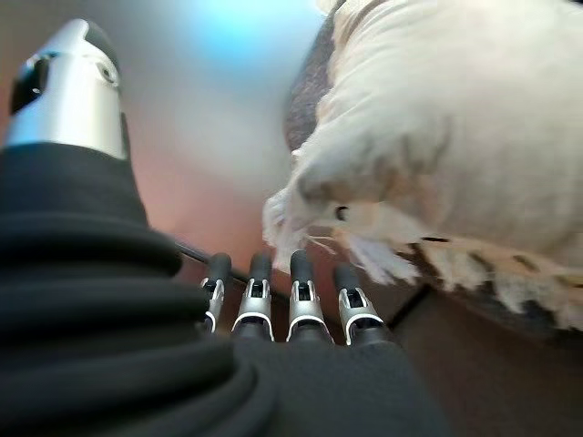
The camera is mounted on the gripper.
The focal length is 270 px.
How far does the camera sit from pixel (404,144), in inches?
6.4 inches.
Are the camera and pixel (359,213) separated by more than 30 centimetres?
No.
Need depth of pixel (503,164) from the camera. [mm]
155 millimetres.
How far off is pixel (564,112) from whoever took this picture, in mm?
147 millimetres.
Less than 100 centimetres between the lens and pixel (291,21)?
Yes.
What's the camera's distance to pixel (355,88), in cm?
20.0 centimetres.
